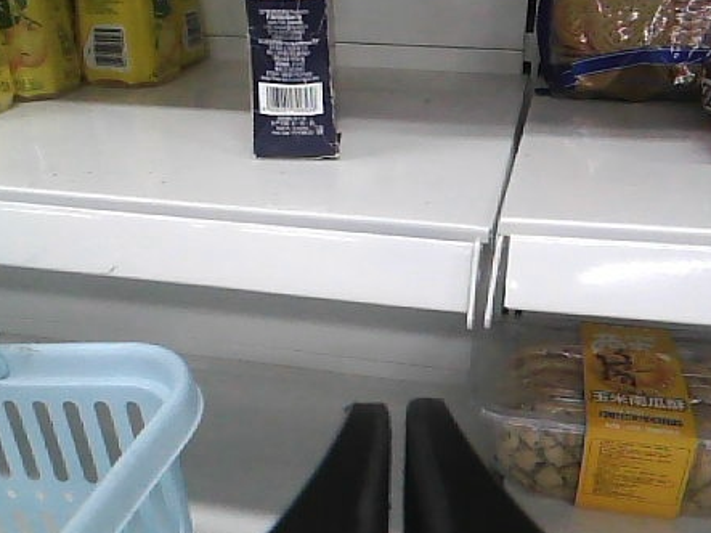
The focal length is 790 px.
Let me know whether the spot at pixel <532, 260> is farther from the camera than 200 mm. Yes
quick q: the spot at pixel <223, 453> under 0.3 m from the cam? No
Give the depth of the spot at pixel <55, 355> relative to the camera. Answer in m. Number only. 0.382
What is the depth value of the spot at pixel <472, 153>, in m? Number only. 0.417
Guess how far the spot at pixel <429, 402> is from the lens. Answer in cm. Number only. 11.2
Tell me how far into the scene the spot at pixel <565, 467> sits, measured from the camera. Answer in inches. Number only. 22.7
